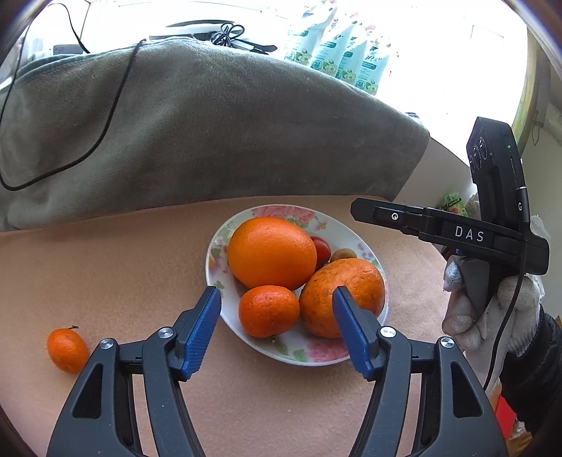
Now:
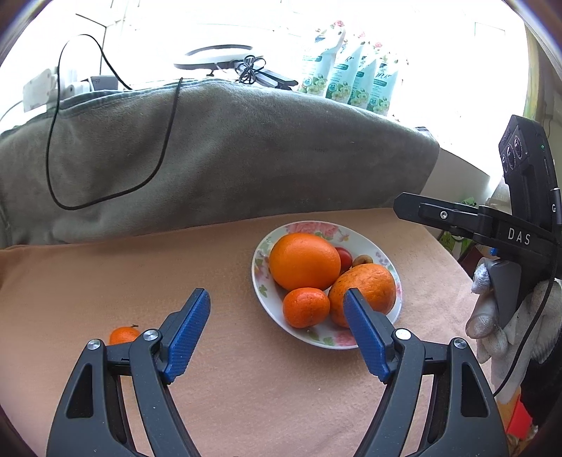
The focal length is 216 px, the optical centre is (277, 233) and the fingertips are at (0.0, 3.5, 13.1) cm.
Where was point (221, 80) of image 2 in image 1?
[186, 40]
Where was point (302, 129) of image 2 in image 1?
[277, 96]
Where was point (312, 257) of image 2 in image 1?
[281, 248]
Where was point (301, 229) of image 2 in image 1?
[270, 213]
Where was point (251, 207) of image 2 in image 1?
[213, 186]
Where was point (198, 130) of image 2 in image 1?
[153, 94]
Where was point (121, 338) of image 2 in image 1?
[57, 342]
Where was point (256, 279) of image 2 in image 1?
[210, 273]
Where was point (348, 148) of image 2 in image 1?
[331, 124]
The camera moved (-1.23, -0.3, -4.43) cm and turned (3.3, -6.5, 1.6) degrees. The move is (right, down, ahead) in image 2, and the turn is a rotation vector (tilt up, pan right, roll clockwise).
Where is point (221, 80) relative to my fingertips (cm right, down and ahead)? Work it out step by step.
In image 1: (186, 40)
Lens distortion: too large to triangulate
Depth: about 19.0 cm
Right of the camera: about -6.2 cm
Down from the camera: about -16.9 cm
Offset = (right, down, depth) - fingertips = (-6.2, -16.9, 19.0) - (0.0, 3.5, 13.1) = (-6.2, -20.4, 5.9) cm
Between the fingers? no
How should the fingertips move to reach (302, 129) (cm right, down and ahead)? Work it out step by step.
In image 1: (277, 96)
Lens distortion: too large to triangulate
Depth: about 23.6 cm
Right of the camera: about 3.0 cm
Down from the camera: about -12.4 cm
Offset = (right, down, depth) - fingertips = (3.0, -12.4, 23.6) - (0.0, 3.5, 13.1) = (3.0, -15.9, 10.5) cm
Between the fingers? no
